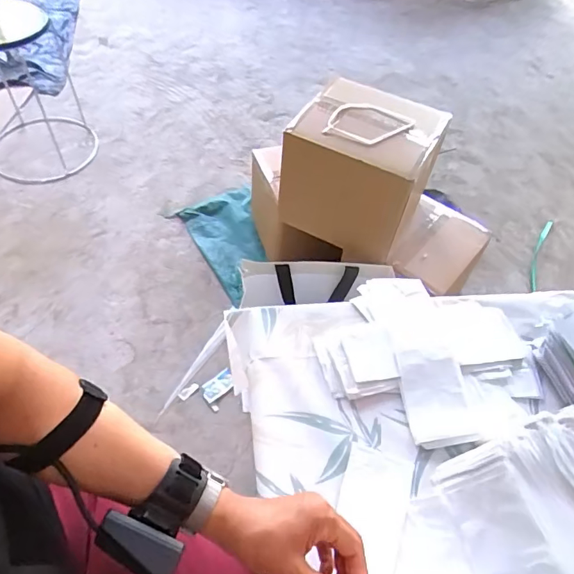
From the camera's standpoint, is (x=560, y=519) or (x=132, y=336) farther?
(x=132, y=336)

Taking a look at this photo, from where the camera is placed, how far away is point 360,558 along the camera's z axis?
0.406 m

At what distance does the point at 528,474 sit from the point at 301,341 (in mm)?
312

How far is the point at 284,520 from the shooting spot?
39.7 centimetres

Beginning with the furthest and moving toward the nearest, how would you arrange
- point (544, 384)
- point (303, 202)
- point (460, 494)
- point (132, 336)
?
point (132, 336) → point (303, 202) → point (544, 384) → point (460, 494)

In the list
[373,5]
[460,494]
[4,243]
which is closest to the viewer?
[460,494]

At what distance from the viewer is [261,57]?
6.651ft

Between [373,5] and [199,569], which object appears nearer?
[199,569]

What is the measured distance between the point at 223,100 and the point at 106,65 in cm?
63.3

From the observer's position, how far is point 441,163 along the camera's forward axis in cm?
169.5

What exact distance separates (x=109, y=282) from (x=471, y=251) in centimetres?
98.0

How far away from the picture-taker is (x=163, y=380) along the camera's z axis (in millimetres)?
1144

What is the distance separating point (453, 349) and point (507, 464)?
165mm

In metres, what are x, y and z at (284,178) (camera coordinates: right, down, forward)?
(-0.005, -0.255, 1.088)

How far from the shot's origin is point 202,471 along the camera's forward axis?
0.410 m

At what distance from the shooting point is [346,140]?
0.925m

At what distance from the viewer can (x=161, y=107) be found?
186.9cm

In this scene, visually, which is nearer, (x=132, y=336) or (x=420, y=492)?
(x=420, y=492)

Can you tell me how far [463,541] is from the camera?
51.1 cm

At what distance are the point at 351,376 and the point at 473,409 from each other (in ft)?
0.522

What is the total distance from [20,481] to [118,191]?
1340 mm

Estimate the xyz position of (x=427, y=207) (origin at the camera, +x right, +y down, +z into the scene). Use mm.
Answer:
(373, -210, 1228)

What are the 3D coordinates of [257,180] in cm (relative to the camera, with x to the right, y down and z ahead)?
(-8.4, -29.8, 130.3)
